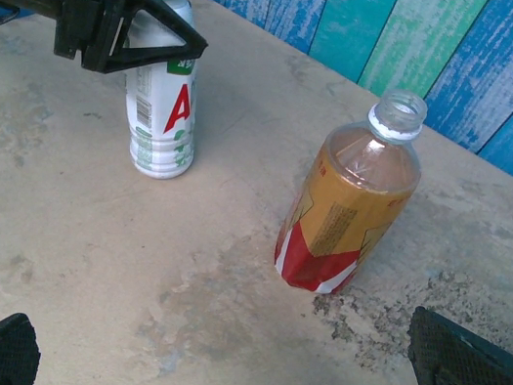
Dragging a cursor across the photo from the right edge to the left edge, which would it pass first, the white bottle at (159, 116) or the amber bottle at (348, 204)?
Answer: The amber bottle.
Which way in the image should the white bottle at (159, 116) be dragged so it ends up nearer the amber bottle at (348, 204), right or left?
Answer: Right.
